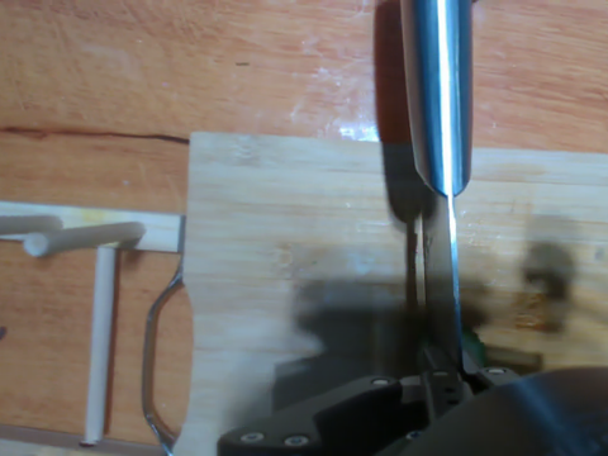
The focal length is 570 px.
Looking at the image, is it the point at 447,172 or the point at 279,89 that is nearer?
the point at 447,172

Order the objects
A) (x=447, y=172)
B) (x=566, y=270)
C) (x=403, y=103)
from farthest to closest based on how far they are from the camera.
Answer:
(x=403, y=103)
(x=566, y=270)
(x=447, y=172)

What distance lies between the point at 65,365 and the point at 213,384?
86 mm

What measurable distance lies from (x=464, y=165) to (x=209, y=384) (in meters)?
0.185

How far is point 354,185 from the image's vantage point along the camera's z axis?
11.51 inches

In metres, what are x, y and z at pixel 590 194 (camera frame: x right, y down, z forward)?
(0.146, -0.017, 0.282)

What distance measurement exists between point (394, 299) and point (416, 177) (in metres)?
0.063

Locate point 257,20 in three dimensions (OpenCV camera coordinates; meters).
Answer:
(-0.025, -0.111, 0.312)

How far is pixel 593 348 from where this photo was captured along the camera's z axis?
11.17 inches

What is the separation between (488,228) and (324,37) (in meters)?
0.134

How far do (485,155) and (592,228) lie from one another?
66mm

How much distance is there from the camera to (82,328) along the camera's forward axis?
1.060 ft

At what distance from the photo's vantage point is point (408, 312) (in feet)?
0.954

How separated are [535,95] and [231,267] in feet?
0.609

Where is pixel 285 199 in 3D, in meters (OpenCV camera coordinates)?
(-0.009, -0.015, 0.295)

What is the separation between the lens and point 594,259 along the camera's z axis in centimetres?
28.3

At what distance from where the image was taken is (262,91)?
313mm

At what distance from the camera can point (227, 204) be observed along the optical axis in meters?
0.298

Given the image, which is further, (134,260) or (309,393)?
(134,260)

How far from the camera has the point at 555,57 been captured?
29.9cm

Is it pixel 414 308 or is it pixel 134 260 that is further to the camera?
pixel 134 260

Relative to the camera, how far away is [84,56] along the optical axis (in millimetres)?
321

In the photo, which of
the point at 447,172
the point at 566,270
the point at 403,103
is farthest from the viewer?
the point at 403,103
